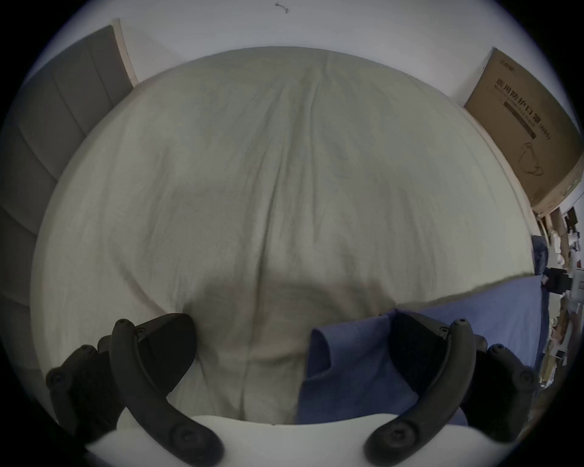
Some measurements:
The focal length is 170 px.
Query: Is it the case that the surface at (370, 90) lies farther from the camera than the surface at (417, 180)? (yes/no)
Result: Yes
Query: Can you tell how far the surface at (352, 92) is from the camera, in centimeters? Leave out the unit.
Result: 14
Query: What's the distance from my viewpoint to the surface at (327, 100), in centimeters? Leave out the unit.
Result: 13
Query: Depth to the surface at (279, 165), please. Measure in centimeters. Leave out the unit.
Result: 10
